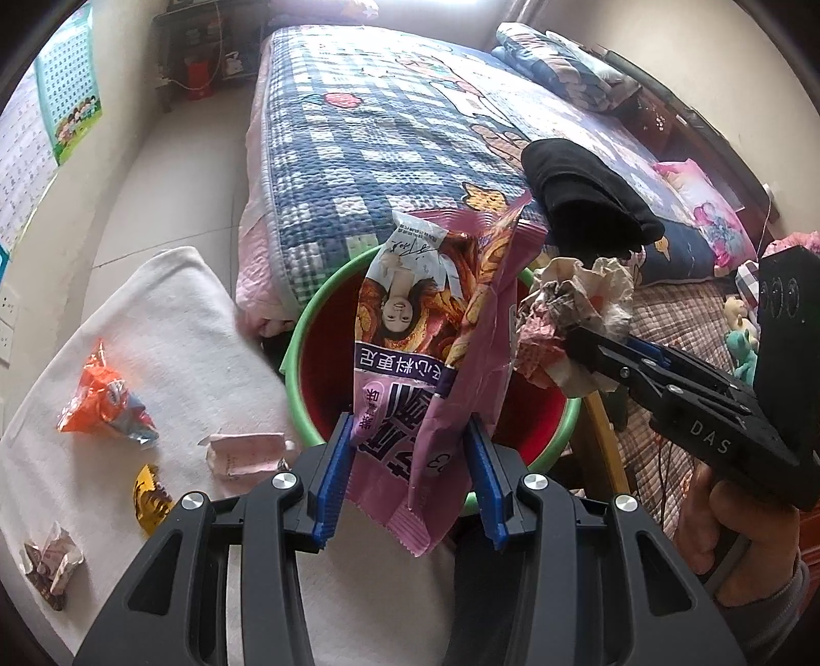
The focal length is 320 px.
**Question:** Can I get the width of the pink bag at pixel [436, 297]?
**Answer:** 60 mm

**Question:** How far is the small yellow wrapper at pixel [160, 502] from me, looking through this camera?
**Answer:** 184 mm

